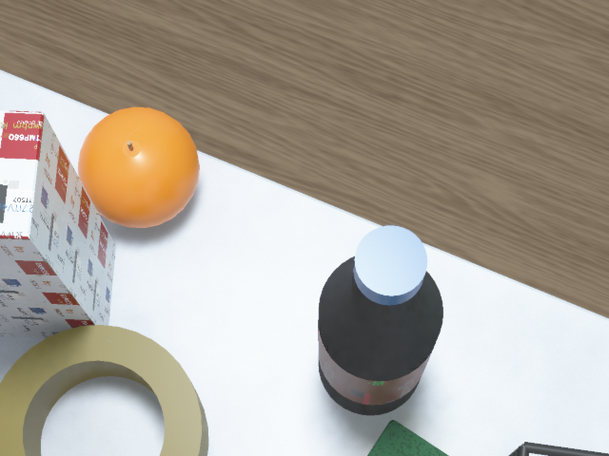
<question>Work out how far the bottle @ (x=378, y=323) is from the camera's viewpoint. I need it in inches.</question>
<answer>approx. 23.2 in</answer>
<question>Quick one: depth of point (x=60, y=299), in inches?</question>
<answer>approx. 26.5 in</answer>
<question>Judging by depth only, is point (x=143, y=103) nearer to the viewer than point (x=104, y=147)? (Y/N)</question>
<answer>N</answer>
<question>Depth to point (x=135, y=351), please. I need it in inches.</question>
<answer>approx. 28.3 in</answer>
<question>Please verify whether the lens is less than 12 in from point (x=128, y=111). (Y/N)</question>
<answer>N</answer>
<question>Please tell me the depth of point (x=174, y=420) as seen from the camera. I need it in inches.</question>
<answer>approx. 27.9 in</answer>
<question>Depth reading at point (x=134, y=375), in inches?</question>
<answer>approx. 29.0 in</answer>
